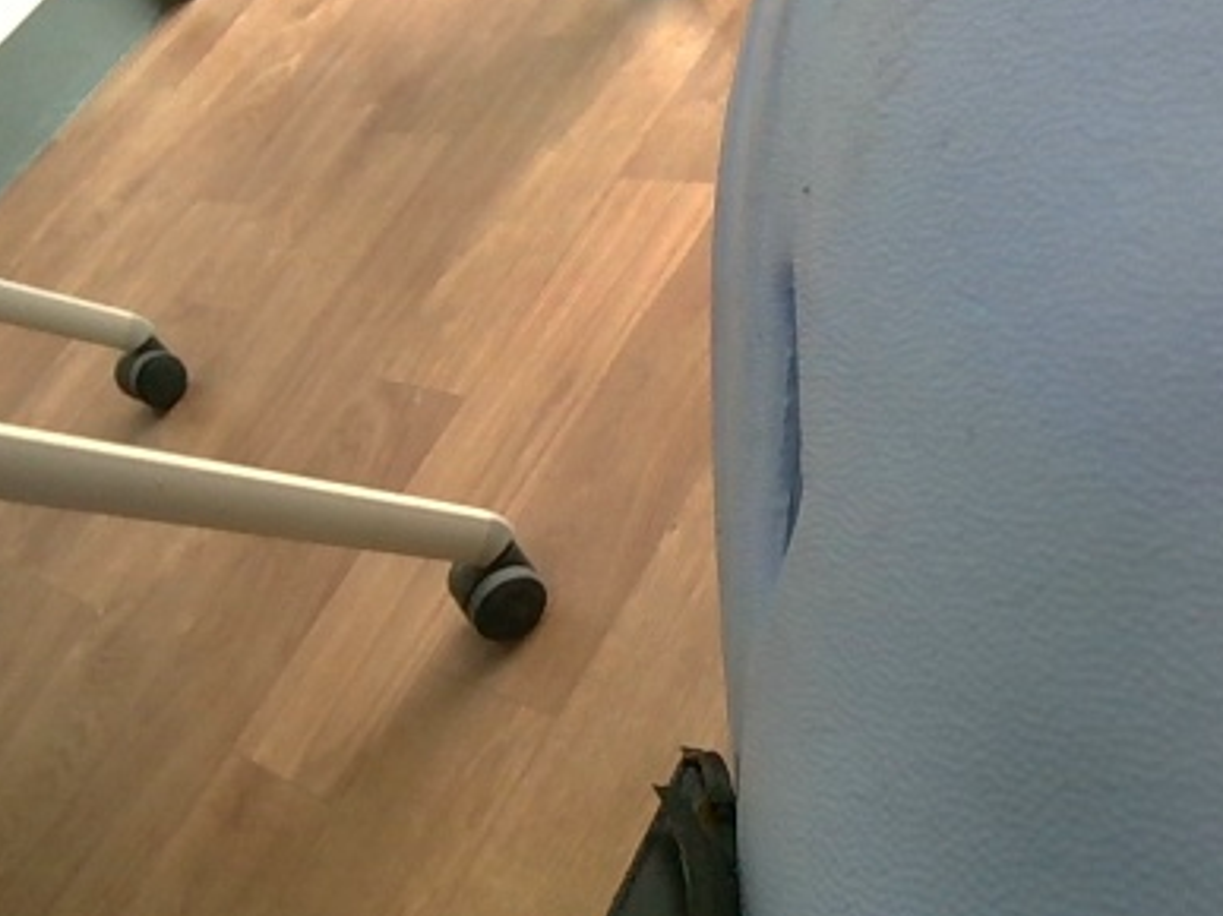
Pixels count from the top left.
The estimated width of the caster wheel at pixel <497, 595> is 0.045 meters.
